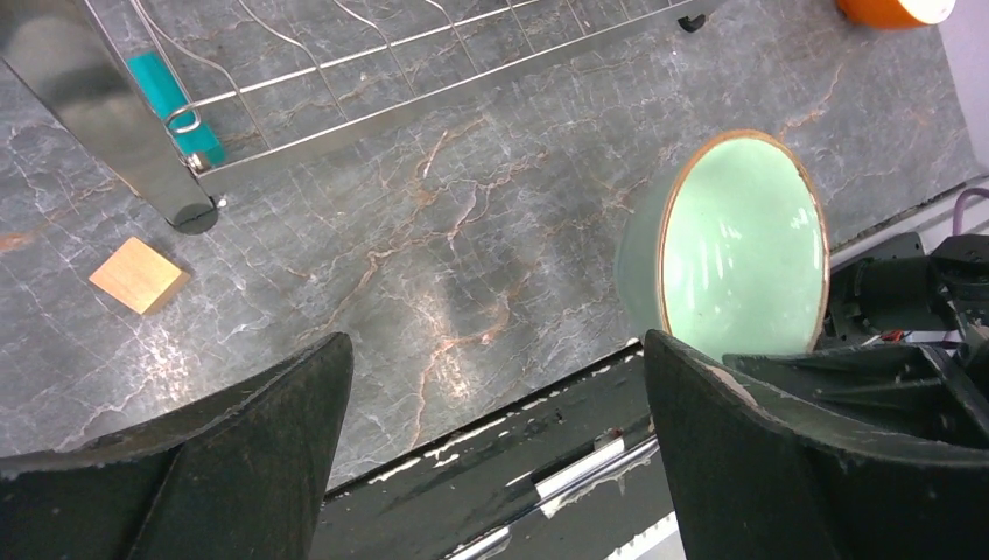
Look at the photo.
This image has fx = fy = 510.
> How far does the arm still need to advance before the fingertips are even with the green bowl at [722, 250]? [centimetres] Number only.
8.9
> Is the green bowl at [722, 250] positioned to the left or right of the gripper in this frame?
right
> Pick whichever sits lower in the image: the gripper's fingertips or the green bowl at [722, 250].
the gripper's fingertips
